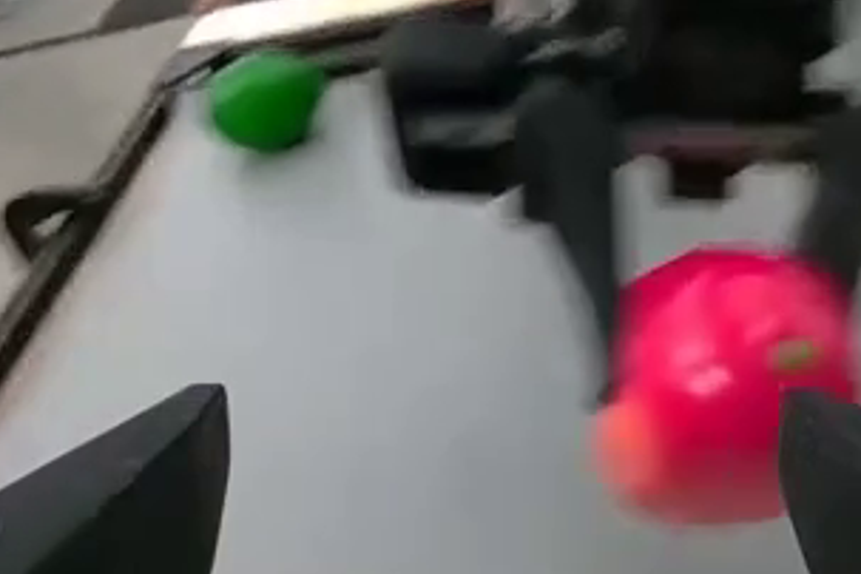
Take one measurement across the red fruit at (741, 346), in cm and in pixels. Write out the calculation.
Actual span ≈ 6.1 cm
Edges: (703, 520), (763, 251)
Apparent span = √((763 − 703)² + (520 − 251)²) = 276 px
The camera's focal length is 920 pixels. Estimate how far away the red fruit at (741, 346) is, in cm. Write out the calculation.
Depth = focal length × actual span / apparent span = 920 × 6.1 / 276 = 20.3 cm
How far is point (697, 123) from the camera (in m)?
0.258
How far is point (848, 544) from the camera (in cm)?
9.1
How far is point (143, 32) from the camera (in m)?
3.432
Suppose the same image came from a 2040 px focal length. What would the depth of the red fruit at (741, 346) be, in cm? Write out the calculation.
Depth = focal length × actual span / apparent span = 2040 × 6.1 / 276 = 45.1 cm
